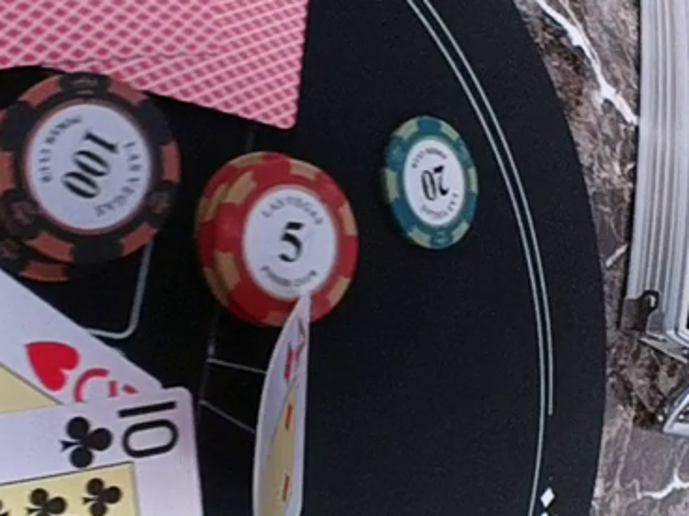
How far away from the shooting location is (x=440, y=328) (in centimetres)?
19.8

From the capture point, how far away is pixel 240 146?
0.506ft

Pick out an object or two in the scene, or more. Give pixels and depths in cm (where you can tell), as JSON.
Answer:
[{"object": "single card", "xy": [283, 429]}, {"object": "red chip", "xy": [276, 238], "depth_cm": 14.8}]

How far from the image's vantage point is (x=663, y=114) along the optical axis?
0.286 meters

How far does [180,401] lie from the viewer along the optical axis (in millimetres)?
143

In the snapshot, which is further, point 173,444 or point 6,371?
point 173,444

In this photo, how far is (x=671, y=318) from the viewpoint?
0.843 ft

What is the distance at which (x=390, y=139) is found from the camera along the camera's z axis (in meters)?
0.182

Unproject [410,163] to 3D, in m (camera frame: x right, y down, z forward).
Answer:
(0.020, -0.027, 0.186)

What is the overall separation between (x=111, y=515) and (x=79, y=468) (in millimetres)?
14

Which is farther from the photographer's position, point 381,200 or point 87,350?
point 381,200

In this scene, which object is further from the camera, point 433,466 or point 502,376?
point 502,376

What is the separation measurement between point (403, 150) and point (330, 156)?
0.025m

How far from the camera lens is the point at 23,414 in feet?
0.392

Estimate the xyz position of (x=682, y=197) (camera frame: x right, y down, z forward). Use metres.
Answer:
(0.157, -0.027, 0.269)

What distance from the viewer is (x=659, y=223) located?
275 millimetres

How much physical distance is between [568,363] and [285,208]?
151 millimetres

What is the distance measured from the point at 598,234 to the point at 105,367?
0.702ft
